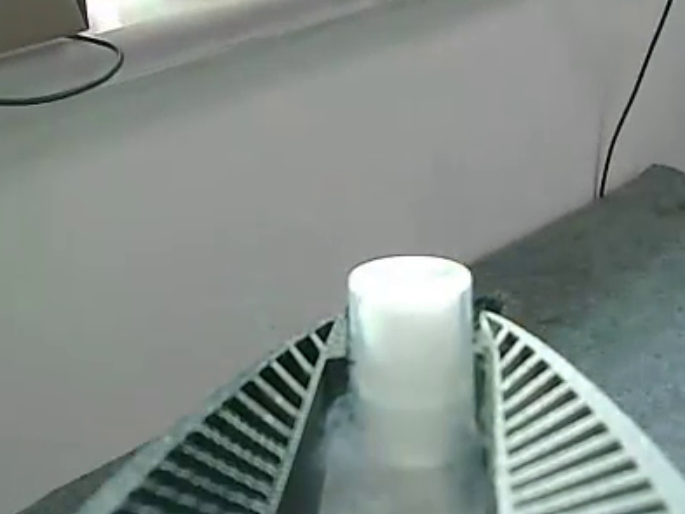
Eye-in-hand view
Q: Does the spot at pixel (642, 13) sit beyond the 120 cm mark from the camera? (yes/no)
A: no
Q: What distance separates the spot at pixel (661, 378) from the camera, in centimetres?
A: around 50.1 cm
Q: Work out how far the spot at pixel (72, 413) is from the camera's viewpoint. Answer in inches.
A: around 19.1 in
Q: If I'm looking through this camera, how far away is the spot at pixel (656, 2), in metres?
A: around 0.660 m
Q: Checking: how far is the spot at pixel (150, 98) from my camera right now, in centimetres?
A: around 43.8 cm
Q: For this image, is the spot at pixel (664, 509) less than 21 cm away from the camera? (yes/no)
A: yes
